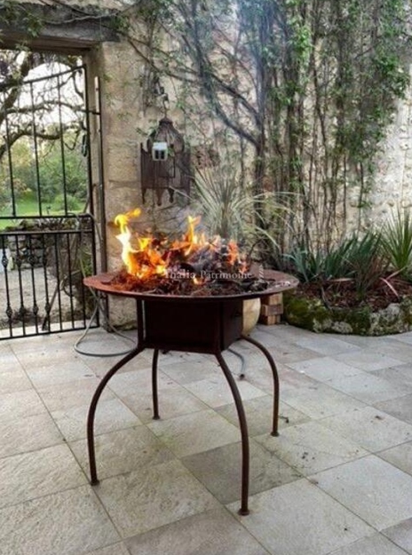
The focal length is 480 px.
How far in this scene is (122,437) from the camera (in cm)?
219

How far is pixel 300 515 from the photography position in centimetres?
163

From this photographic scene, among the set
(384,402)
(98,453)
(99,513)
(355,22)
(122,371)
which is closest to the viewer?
(99,513)

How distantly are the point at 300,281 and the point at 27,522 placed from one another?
10.2 feet

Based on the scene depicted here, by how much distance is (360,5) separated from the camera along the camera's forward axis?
4402 millimetres

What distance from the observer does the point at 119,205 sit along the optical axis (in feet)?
12.0

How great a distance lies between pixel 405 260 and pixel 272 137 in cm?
170

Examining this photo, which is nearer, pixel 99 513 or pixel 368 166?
pixel 99 513

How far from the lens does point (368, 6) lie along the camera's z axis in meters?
4.47

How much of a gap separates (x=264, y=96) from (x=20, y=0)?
2.00 meters

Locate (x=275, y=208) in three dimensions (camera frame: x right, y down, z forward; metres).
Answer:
(0.63, -0.62, 4.28)

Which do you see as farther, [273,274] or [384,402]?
[384,402]

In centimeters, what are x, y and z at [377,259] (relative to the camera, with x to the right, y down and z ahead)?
(148, -15, 408)

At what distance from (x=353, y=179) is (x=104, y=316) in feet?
9.07

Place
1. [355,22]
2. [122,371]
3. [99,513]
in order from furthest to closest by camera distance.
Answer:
1. [355,22]
2. [122,371]
3. [99,513]

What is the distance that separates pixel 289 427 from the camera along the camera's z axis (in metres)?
2.26

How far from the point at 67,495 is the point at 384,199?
430 centimetres

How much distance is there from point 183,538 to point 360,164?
160 inches

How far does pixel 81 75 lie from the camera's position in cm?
417

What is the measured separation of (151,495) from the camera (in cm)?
176

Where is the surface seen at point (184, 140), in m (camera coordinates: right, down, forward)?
(-0.17, -1.07, 3.74)

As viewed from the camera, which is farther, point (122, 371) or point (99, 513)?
point (122, 371)

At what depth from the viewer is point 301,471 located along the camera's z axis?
190 cm
